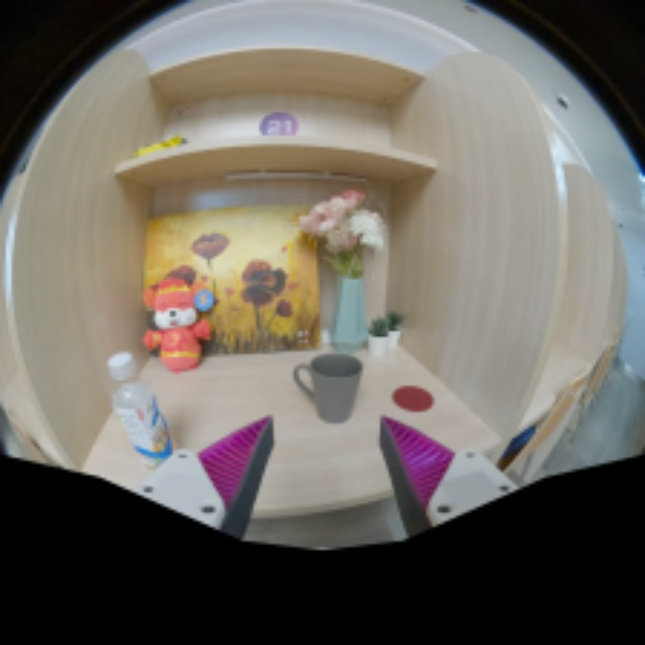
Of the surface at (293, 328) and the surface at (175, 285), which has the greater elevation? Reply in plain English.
It's the surface at (175, 285).
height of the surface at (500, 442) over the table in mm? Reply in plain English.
Its height is 0 mm.
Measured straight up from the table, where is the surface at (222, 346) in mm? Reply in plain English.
Its height is 30 mm.
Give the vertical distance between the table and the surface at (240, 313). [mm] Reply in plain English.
Its height is 113 mm.
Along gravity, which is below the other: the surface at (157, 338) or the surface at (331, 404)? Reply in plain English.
It's the surface at (331, 404).
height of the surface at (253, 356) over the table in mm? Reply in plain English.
It's 0 mm up.
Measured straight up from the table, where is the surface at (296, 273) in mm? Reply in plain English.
It's 210 mm up.
